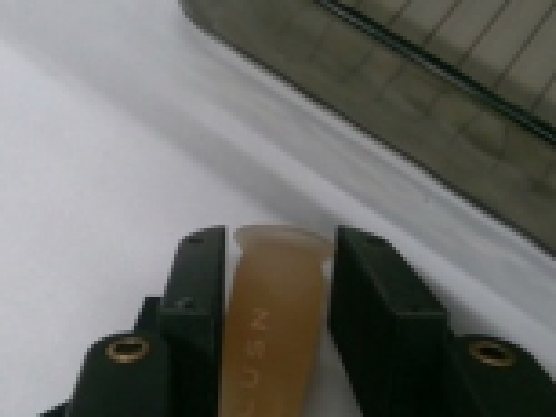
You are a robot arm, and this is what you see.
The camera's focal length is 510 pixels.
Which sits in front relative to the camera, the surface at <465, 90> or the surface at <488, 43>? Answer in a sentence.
When the surface at <465, 90> and the surface at <488, 43> are compared by distance to the camera, the closer is the surface at <465, 90>.
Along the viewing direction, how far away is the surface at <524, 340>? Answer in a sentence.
From the lens, the surface at <524, 340> is about 4.4 inches away.
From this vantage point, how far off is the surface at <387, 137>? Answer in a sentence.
The surface at <387, 137> has a depth from the camera of 4.8 inches.
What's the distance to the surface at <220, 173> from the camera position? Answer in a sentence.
Seen from the camera, the surface at <220, 173> lies at a depth of 4.8 inches.
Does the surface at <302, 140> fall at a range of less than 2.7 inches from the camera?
No
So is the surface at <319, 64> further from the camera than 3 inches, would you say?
Yes
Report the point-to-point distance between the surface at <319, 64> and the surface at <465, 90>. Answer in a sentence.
The segment joining the surface at <319, 64> and the surface at <465, 90> has a length of 1.3 inches.
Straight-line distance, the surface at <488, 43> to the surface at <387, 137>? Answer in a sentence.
Measured in 3D, the distance from the surface at <488, 43> to the surface at <387, 137> is 1.8 inches.
